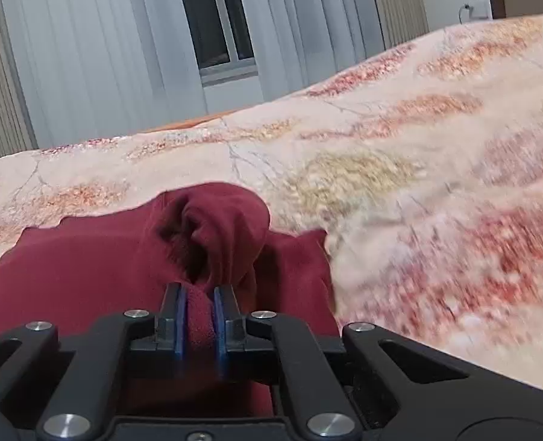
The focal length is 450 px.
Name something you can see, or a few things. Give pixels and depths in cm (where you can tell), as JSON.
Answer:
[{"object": "red garment", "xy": [87, 273]}, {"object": "bedspread", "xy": [496, 194], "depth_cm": 35.6}]

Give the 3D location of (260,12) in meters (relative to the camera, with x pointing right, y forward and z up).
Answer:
(-0.037, 2.547, 1.262)

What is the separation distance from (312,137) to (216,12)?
306.1 cm

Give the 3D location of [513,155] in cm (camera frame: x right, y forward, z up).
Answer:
(24.4, 40.1, 5.9)

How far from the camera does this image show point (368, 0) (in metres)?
2.620

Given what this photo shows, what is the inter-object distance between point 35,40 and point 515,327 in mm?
2898

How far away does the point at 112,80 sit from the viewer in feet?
8.299

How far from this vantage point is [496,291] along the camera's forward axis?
24.4 centimetres

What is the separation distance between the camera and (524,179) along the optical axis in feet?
1.228

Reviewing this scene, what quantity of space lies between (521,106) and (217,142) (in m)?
0.460

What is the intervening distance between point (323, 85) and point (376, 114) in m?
0.282

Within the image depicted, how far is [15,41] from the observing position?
7.606 ft

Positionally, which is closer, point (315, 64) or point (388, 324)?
point (388, 324)

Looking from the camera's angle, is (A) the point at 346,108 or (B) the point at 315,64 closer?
(A) the point at 346,108

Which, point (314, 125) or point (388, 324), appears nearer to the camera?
point (388, 324)

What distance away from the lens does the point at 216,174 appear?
54.1 cm

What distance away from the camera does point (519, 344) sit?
193mm

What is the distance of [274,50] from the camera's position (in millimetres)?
2635
